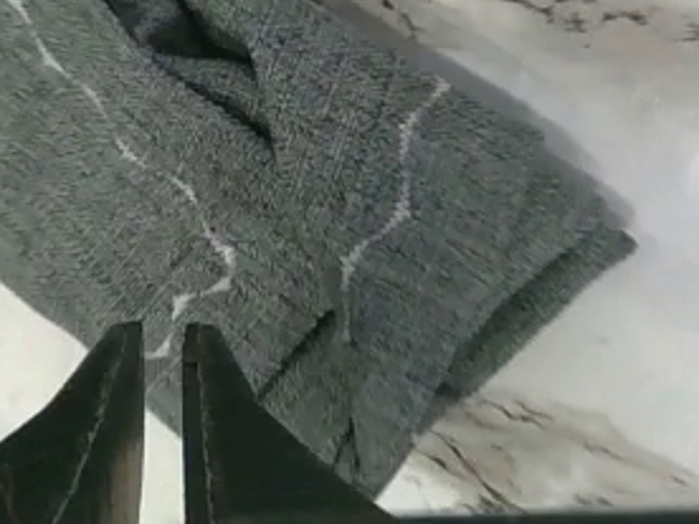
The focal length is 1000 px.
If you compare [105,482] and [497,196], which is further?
[497,196]

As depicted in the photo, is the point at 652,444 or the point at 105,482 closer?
the point at 105,482

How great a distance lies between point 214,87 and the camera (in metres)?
0.170

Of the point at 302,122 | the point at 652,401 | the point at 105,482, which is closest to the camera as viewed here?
the point at 105,482

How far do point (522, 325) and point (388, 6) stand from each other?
59 millimetres

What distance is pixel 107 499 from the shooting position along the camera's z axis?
111mm

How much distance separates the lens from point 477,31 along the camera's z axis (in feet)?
0.547

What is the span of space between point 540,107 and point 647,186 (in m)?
0.022

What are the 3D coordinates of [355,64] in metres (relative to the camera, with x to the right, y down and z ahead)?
(0.001, -0.032, 0.162)

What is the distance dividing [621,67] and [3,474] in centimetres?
11.7

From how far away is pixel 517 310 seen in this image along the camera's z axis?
0.581 feet

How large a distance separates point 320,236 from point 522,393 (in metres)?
0.055

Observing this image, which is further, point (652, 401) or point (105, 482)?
point (652, 401)

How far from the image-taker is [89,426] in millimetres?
100

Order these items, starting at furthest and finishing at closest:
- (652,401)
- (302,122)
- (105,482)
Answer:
(652,401), (302,122), (105,482)

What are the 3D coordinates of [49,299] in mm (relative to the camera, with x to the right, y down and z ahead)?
(-62, 8, 201)

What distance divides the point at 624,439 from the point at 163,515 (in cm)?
11.8

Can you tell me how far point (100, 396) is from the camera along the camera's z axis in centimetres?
11.0

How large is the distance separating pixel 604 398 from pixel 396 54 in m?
0.078

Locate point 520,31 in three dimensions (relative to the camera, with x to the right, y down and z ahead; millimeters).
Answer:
(27, -37, 165)

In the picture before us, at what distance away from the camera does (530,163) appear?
16.5 centimetres

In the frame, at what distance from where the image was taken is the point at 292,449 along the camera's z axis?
3.77 inches

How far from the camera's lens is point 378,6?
0.170 meters
